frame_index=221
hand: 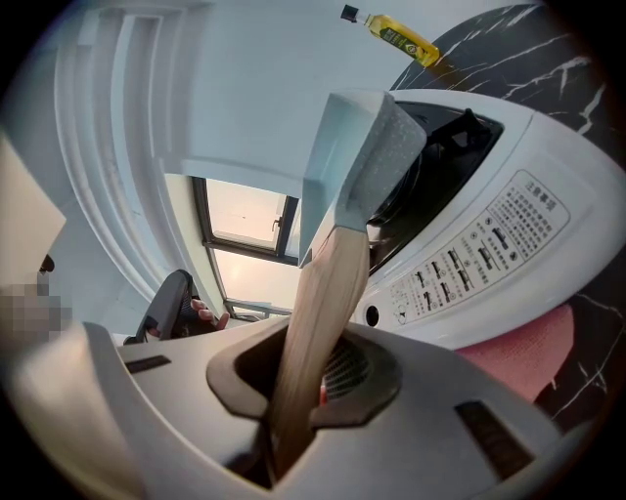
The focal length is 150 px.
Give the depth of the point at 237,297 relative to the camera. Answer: 2.72 m
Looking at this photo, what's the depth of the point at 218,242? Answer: 1.57 m
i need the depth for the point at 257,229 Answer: 1.52 m
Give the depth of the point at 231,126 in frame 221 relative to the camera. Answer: 0.60 m
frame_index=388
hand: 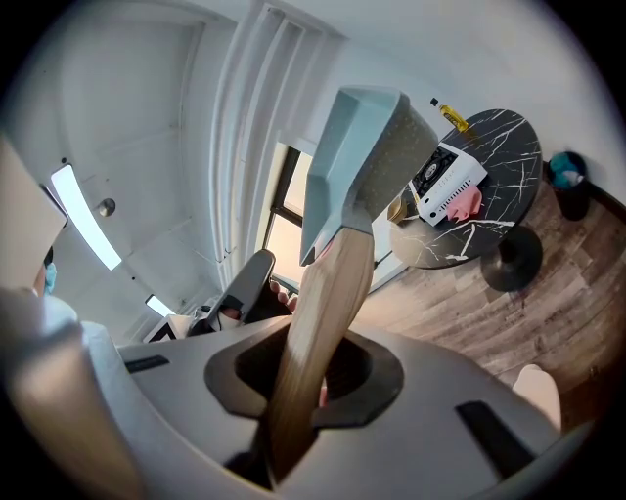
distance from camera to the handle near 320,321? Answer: 0.06 m
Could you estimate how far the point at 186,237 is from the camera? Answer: 2.53 m
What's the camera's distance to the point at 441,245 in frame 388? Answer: 0.38 m
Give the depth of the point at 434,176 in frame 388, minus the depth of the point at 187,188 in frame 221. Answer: -0.57 m
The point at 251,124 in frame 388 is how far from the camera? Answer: 1.04 m
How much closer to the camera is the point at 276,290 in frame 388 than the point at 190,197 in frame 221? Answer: 0.90 m
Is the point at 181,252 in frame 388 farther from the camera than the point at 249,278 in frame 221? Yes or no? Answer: Yes
